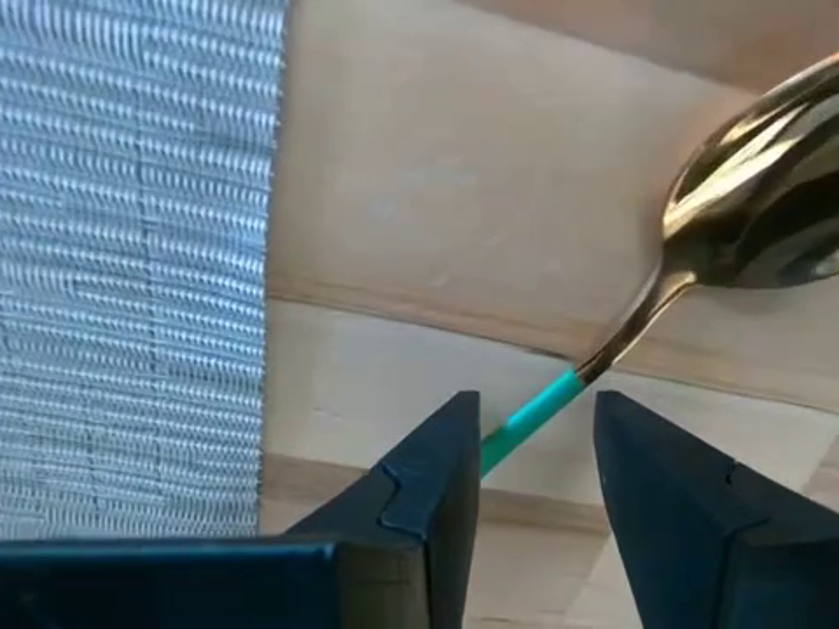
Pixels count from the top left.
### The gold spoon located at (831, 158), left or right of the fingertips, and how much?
Right: 1.6 in

